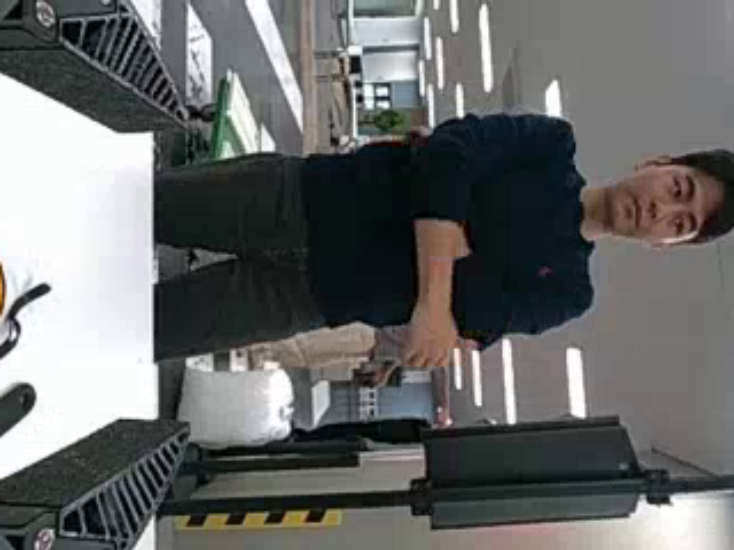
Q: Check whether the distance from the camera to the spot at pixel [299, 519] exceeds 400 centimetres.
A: no
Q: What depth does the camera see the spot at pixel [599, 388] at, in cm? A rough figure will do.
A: Approximately 390 centimetres.
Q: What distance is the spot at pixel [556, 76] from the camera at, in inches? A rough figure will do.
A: Looks like 182 inches.
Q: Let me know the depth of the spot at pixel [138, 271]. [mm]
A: It's roughly 604 millimetres from the lens.
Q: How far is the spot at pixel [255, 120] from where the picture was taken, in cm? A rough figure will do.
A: 426 centimetres or so.
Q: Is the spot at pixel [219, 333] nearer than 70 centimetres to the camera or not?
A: no
